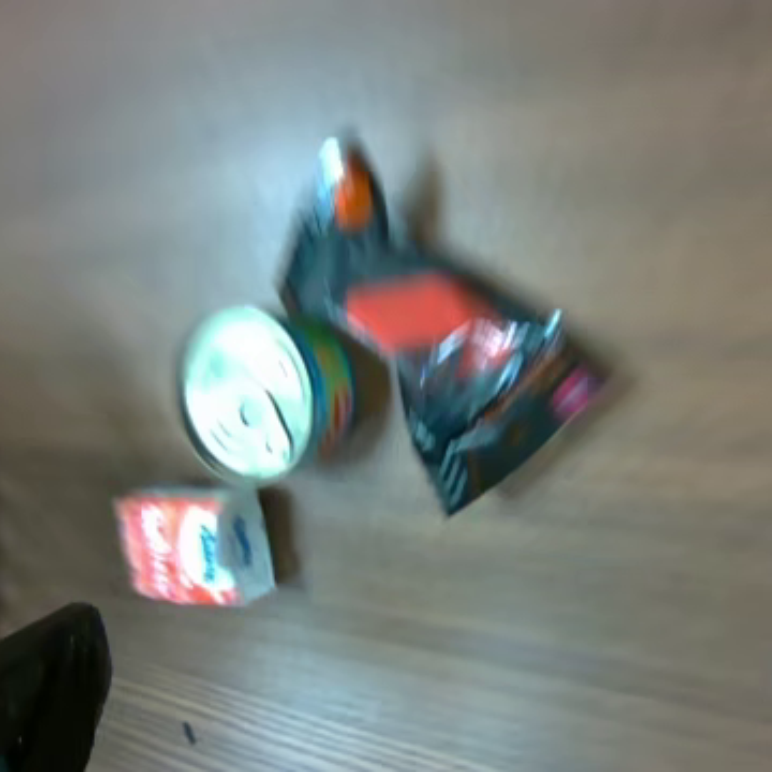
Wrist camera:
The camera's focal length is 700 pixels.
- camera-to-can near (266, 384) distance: 28.4 cm
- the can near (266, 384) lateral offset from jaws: left: 7.3 cm
